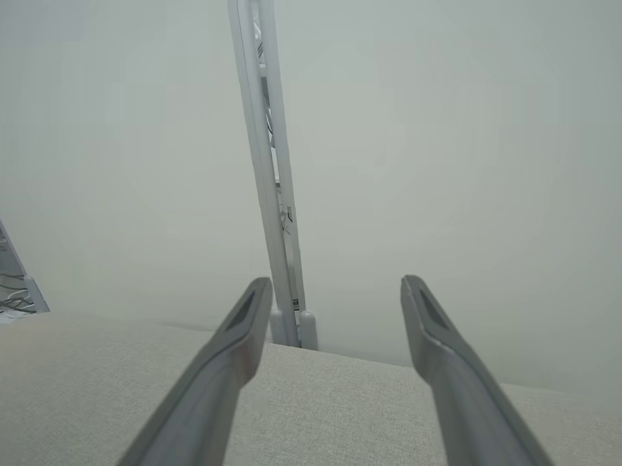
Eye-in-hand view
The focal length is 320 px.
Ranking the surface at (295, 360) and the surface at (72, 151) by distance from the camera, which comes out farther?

The surface at (72, 151)

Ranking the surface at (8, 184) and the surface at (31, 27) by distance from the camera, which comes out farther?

The surface at (8, 184)

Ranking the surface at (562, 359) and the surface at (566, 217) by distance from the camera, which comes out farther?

The surface at (562, 359)

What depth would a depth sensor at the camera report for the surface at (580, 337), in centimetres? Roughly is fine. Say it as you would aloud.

Fifty centimetres

